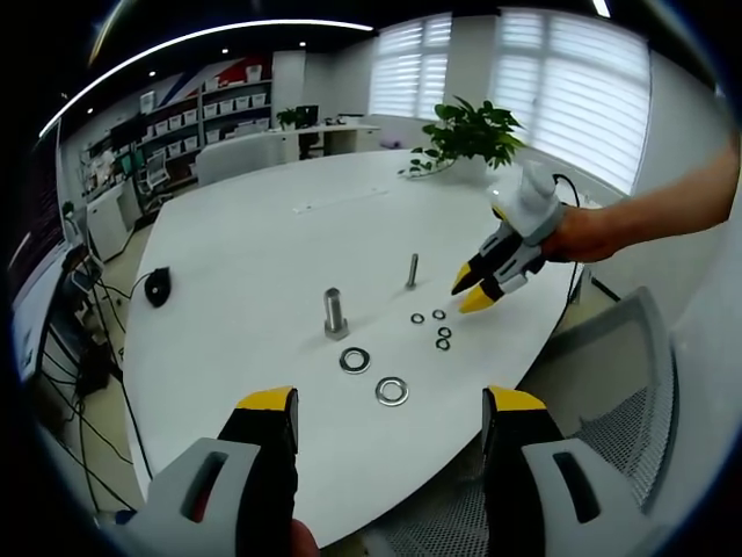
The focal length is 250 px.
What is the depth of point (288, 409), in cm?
8.4
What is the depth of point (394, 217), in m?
0.576
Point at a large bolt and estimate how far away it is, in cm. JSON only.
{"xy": [336, 324], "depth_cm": 29.1}
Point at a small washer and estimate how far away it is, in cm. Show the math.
Pixel: (351, 351)
Endpoints: (339, 360), (370, 360)
Span in the image = 370 - 339 = 31 px
Physical span: about 3.7 cm
Distance from the camera = focal length * physical span / span in the image = 250 * 3.7 / 31 = 29.8 cm
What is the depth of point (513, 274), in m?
0.258
